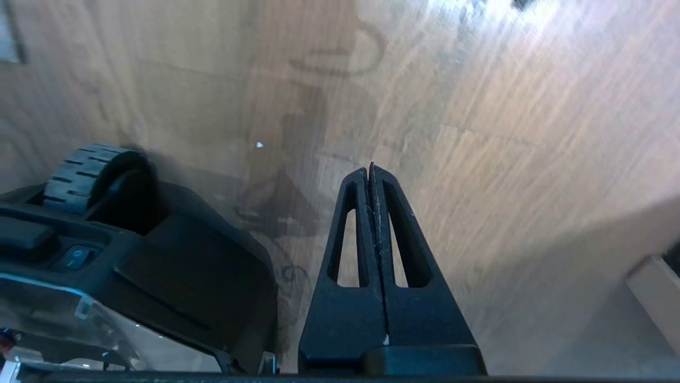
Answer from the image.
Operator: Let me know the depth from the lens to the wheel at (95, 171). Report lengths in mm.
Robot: 401 mm or so.
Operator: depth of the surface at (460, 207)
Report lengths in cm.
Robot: The surface at (460, 207) sits about 48.6 cm away.
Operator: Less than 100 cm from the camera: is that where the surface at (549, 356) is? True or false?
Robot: true
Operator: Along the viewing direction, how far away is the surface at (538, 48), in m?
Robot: About 0.364 m from the camera.
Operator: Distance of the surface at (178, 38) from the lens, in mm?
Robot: Roughly 400 mm from the viewpoint.
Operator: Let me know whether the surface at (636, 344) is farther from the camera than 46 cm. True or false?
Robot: true
